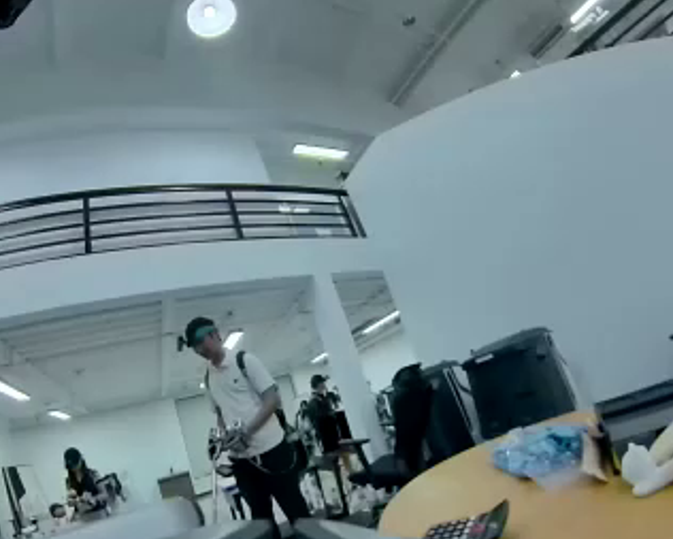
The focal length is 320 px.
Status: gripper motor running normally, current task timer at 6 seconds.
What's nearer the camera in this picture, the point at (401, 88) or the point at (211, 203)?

the point at (211, 203)

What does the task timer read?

6 seconds

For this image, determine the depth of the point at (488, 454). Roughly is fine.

81 cm

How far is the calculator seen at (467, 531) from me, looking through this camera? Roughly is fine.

37 cm

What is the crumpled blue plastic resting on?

The round wooden table

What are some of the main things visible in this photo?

People wearing headgear, a round wooden table, dark cases, a balcony railing and ceiling lights are in view.

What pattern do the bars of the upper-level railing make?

They form dark horizontal stripes crossed by a few upright posts.

